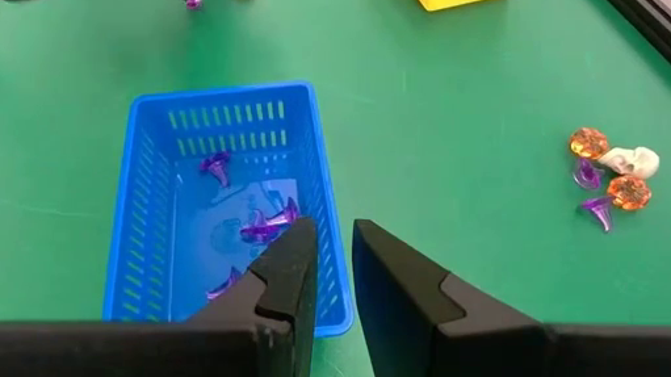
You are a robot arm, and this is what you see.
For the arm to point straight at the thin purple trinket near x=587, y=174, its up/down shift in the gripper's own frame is 5.4 centimeters down.
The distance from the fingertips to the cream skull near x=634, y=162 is 27.7 centimeters.
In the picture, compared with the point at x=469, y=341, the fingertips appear higher.
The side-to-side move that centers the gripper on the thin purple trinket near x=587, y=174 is 19.1 centimeters to the right.
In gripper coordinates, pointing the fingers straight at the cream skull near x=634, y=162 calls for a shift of 21.6 centimeters to the right and 4.3 centimeters down.
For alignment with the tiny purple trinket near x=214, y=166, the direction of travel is left.
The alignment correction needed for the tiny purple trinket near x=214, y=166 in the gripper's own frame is 6.6 centimeters to the left and 4.8 centimeters down.
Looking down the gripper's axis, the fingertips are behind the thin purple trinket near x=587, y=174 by 17.6 centimeters.
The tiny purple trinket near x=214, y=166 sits 29.1 centimeters from the camera.
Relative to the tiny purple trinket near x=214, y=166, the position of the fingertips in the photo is lower.
